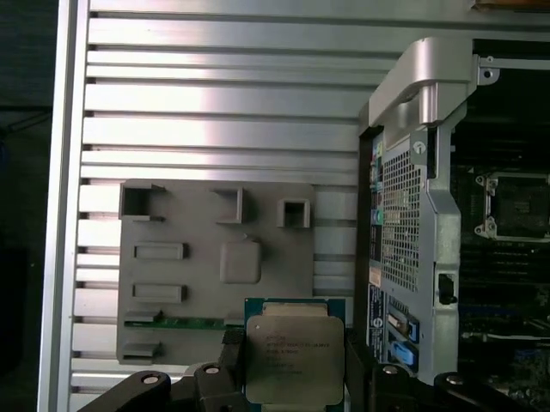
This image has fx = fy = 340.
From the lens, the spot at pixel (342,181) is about 395 millimetres away.
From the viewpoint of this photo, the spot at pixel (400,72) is 255 millimetres away.
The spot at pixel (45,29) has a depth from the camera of 1279 millimetres.
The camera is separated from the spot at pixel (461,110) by 240 millimetres.
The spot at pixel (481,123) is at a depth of 372 millimetres.
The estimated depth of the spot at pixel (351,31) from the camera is 400 millimetres.
